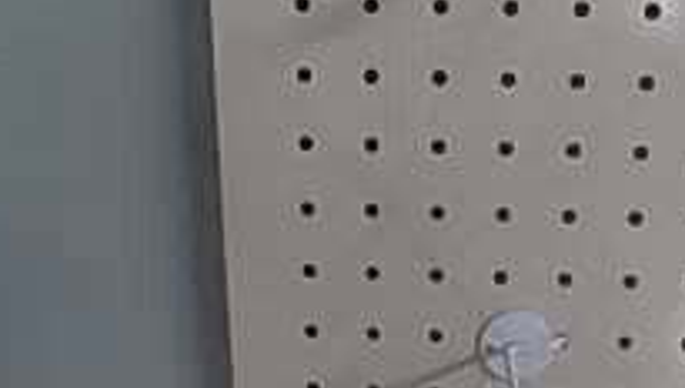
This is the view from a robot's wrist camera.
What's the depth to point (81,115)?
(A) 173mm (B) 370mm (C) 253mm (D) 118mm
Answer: (B) 370mm
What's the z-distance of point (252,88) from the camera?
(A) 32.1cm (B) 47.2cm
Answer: (A) 32.1cm
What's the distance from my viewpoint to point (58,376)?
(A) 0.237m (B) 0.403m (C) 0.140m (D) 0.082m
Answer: (B) 0.403m
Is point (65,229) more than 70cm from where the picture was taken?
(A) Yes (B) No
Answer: (B) No
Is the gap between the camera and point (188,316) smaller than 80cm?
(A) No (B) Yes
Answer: (B) Yes
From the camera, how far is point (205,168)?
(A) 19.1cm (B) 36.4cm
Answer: (B) 36.4cm
